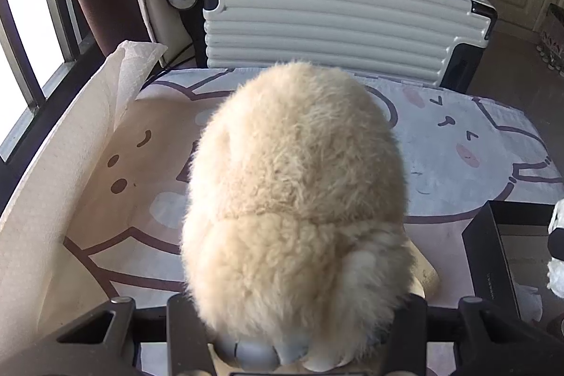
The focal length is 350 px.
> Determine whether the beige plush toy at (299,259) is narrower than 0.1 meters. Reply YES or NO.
YES
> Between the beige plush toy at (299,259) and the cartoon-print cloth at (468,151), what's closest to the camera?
beige plush toy
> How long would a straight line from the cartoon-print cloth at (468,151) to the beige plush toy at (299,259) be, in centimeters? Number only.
50.1
